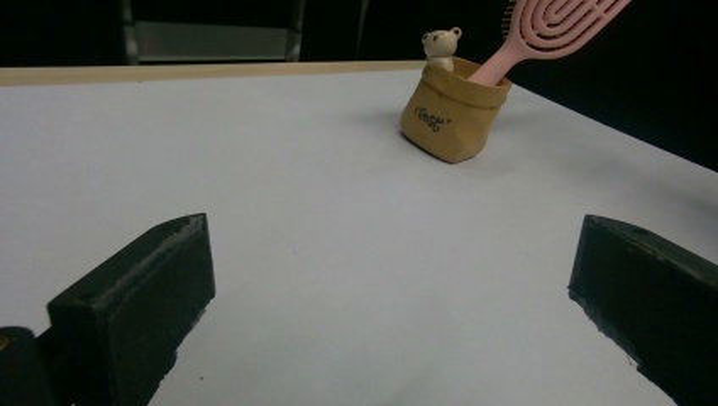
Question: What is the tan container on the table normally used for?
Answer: It is used for holding and storing small items.

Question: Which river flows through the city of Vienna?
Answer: The Danube

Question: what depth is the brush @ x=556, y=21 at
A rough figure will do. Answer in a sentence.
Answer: It's roughly 30 cm from the lens.

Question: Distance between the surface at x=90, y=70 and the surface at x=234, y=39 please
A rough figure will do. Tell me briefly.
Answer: Looks like 145 cm.

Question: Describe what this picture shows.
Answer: A white tabletop with a small tan pouch holding a pink item and a little bear figure, seen between two dark gripper fingers.

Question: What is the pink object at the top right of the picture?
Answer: A hairbrush

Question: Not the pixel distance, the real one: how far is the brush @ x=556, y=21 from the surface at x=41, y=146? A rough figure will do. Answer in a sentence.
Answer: My estimate is 39 cm.

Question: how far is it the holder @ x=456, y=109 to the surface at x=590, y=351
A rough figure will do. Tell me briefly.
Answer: Roughly 20 cm in a straight line.

